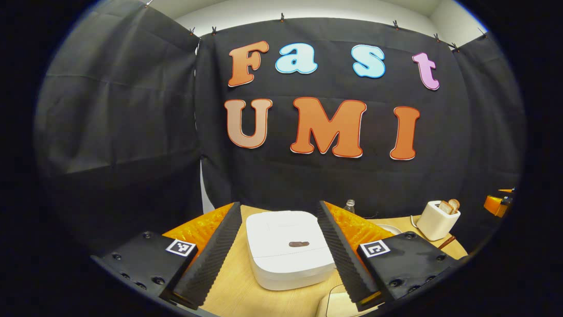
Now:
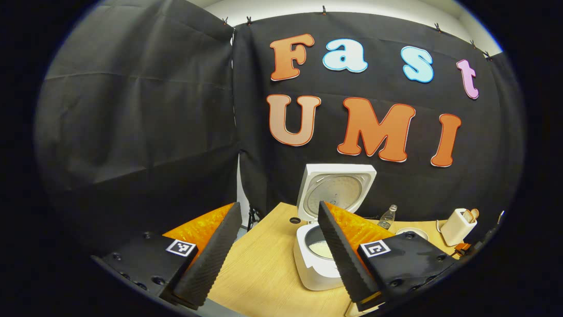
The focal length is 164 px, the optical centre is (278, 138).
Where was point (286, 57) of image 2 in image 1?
[242, 64]
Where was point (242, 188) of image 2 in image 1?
[205, 192]
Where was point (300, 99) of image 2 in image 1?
[253, 102]
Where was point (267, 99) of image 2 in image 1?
[224, 104]
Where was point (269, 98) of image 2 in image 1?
[226, 103]
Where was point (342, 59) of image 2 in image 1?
[293, 62]
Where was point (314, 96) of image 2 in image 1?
[266, 98]
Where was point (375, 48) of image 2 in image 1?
[326, 49]
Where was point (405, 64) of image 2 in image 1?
[355, 62]
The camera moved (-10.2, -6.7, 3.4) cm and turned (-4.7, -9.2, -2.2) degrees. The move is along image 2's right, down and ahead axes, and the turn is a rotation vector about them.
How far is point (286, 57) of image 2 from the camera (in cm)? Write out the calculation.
In image 1: (242, 64)
Lens distortion: too large to triangulate
Depth ≈ 84.8 cm
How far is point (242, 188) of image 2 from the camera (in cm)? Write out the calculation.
In image 1: (205, 192)
Lens distortion: too large to triangulate
Depth ≈ 114.2 cm
